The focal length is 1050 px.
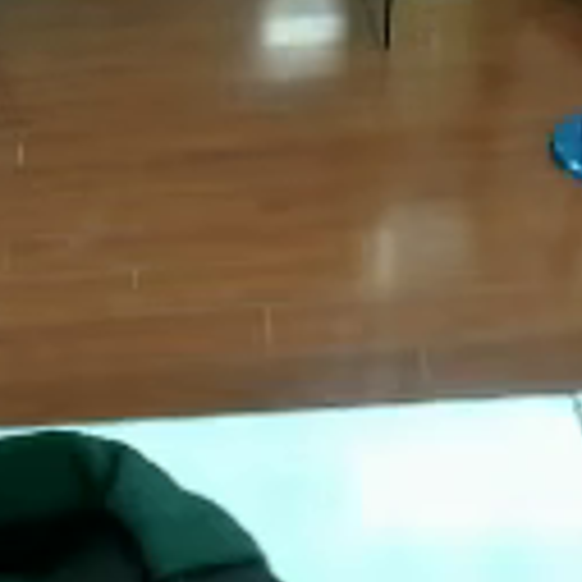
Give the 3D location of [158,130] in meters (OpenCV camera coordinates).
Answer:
(-0.166, -0.202, 1.317)

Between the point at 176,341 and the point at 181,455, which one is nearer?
the point at 181,455

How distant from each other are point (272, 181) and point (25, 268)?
12.05 inches

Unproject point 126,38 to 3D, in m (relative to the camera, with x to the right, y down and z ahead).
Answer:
(-0.231, -0.355, 1.476)

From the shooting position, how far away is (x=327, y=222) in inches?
46.50

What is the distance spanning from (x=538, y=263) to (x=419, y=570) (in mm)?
447

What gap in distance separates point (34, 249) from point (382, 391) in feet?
1.391

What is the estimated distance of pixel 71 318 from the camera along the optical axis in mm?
1072

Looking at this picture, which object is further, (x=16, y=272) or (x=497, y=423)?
(x=16, y=272)

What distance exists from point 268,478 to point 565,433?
242mm

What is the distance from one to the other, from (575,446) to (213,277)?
418 mm

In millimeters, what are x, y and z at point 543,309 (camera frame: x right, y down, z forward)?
(247, 19, 1086)

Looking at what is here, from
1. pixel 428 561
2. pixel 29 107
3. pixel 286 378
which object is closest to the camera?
pixel 428 561

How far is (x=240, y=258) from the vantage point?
113.7 centimetres

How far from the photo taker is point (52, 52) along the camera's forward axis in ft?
4.784

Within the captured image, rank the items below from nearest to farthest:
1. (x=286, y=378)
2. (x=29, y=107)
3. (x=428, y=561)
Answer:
(x=428, y=561), (x=286, y=378), (x=29, y=107)

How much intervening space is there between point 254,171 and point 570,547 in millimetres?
608

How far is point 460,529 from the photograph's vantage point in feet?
2.666

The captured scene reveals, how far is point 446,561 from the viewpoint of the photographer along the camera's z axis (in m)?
0.792

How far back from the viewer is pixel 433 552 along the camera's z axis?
798 millimetres

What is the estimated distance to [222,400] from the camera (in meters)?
0.994

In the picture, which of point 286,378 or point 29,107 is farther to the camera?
point 29,107

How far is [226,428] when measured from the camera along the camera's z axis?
2.871 feet
